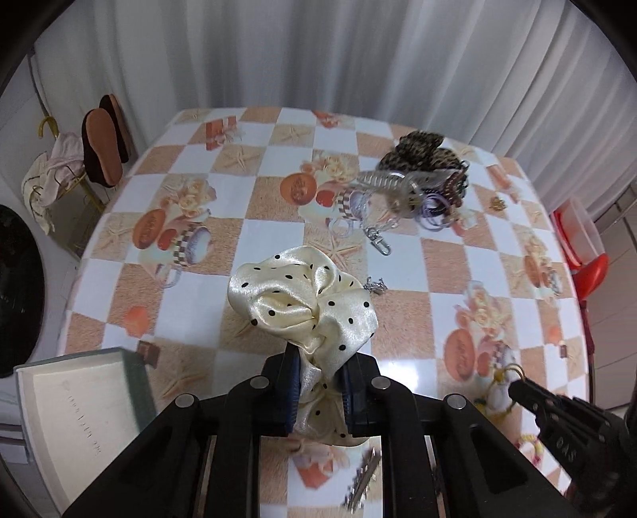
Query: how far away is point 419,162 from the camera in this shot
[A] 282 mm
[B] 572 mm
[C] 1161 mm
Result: A
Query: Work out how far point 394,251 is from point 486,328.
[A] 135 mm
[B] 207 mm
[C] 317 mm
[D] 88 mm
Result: A
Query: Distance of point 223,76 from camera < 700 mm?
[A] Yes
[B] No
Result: A
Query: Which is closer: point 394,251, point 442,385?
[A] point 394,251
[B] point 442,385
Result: B
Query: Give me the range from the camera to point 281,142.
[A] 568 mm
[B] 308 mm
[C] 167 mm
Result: B
